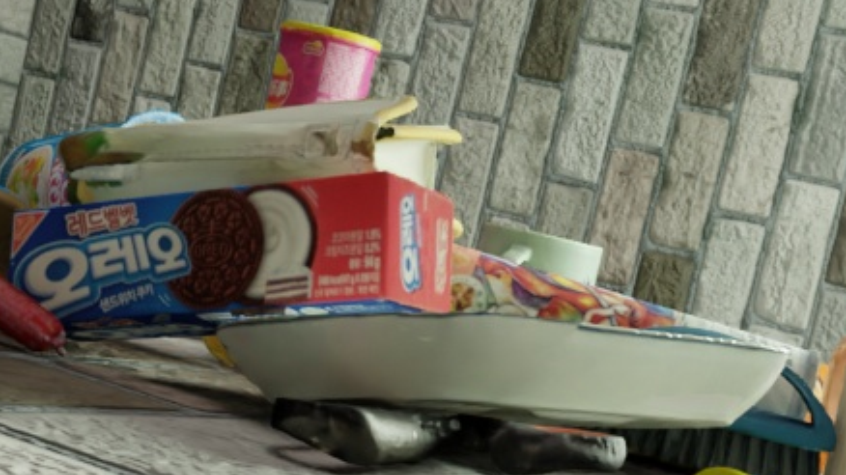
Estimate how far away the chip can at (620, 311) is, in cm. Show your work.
Opposite edges: (452, 262), (809, 378)
Real size across the view ~ 20.5 cm
Size in the image = sqrt((809 - 452)**2 + (378 - 262)**2) = 375 px
Focal length ~ 1770 px
Depth = focal length * real size / size in the image = 1770 * 20.5 / 375 = 96.8 cm
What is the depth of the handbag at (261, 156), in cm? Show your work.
Opposite edges: (61, 159), (461, 138)
Real size across the view ~ 18.4 cm
Size in the image = sqrt((461 - 61)**2 + (159 - 138)**2) = 401 px
Depth = focal length * real size / size in the image = 1770 * 18.4 / 401 = 81.2 cm
